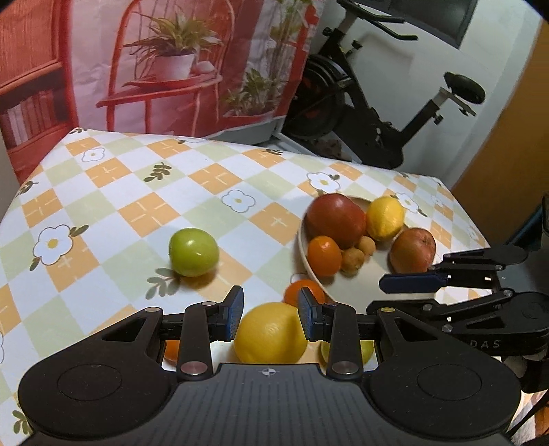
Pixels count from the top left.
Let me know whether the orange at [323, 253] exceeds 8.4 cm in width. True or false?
false

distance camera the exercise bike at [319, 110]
roughly 123.3 cm

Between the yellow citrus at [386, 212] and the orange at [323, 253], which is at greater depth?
the yellow citrus

